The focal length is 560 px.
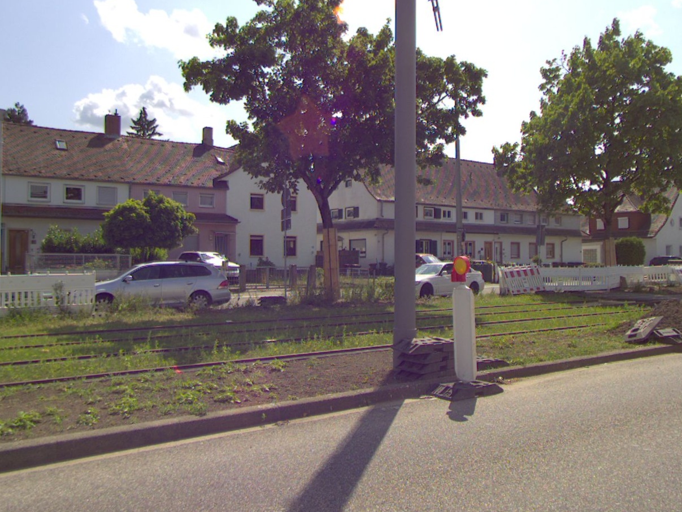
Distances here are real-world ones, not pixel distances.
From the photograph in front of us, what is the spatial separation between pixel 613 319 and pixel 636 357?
3824 mm

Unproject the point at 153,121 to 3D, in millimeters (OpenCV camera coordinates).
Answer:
(-25929, -17799, 74891)

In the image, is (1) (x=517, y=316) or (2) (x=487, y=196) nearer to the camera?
(1) (x=517, y=316)

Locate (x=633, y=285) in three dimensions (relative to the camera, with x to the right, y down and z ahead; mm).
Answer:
(12927, 1244, 25774)

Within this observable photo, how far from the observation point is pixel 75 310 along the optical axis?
12666mm

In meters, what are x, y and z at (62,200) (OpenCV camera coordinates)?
(-15.27, -2.90, 29.42)

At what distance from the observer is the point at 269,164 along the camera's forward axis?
18945 millimetres

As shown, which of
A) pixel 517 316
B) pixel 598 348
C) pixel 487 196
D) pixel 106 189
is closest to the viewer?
pixel 598 348

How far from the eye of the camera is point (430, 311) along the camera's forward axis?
15050 millimetres

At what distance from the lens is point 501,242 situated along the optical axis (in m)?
50.2

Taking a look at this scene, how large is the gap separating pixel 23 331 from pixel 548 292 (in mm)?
18229

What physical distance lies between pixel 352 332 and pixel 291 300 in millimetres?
6040

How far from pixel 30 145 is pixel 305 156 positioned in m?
21.3

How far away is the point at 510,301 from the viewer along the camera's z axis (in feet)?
58.5

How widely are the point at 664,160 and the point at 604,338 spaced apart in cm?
2013

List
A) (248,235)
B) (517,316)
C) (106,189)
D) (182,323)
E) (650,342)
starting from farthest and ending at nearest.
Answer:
(248,235) > (106,189) > (517,316) > (182,323) > (650,342)

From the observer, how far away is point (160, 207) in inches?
912

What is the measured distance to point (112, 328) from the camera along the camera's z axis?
11.1 m

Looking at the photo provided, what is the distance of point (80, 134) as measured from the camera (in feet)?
110

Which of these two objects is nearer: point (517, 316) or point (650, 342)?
point (650, 342)

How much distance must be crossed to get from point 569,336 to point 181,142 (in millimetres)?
32598

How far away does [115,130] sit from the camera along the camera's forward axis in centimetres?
3510

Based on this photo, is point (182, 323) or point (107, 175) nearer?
point (182, 323)
